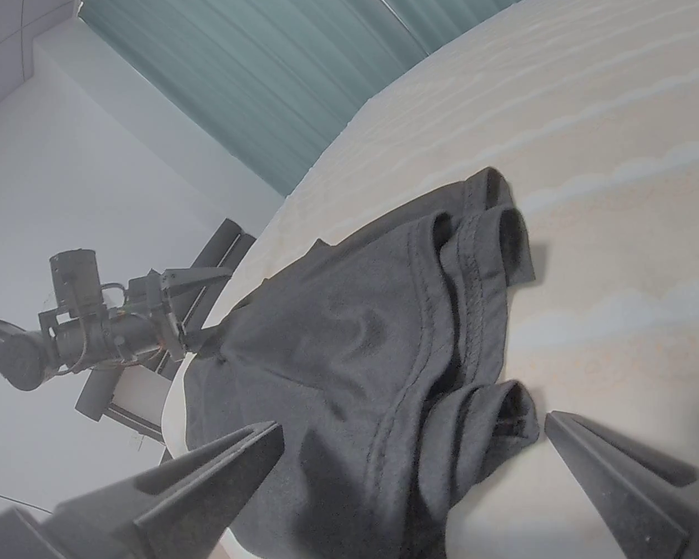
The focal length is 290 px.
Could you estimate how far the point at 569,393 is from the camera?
0.231 ft

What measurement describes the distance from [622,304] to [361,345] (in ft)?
0.35

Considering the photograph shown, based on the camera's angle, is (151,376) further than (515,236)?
Yes

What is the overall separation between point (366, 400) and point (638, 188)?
0.500 ft

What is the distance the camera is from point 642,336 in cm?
6.0

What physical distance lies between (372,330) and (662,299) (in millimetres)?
116

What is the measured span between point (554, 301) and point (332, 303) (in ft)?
0.36

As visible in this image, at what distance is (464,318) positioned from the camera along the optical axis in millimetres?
104

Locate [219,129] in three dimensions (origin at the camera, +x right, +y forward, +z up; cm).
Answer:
(-106.2, 207.7, 115.7)

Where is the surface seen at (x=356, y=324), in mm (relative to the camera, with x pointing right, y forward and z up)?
(3, 139, -22)

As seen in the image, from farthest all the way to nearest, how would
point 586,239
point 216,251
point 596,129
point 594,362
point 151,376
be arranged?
1. point 216,251
2. point 151,376
3. point 596,129
4. point 586,239
5. point 594,362

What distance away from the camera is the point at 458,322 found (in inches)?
4.17

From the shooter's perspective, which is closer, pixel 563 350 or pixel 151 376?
pixel 563 350

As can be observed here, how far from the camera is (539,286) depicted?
0.330 feet

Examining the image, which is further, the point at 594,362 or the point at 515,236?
the point at 515,236

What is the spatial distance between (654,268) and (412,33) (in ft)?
5.39

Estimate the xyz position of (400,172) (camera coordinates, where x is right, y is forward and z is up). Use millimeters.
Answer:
(53, 298, 116)

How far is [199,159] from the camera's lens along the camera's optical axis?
2054mm

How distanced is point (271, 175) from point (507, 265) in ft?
8.20

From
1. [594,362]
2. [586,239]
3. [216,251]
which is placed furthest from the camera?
[216,251]

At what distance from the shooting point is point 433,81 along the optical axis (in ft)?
1.67

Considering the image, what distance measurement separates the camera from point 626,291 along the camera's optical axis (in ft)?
0.23

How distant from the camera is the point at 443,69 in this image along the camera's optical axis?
1.756 ft
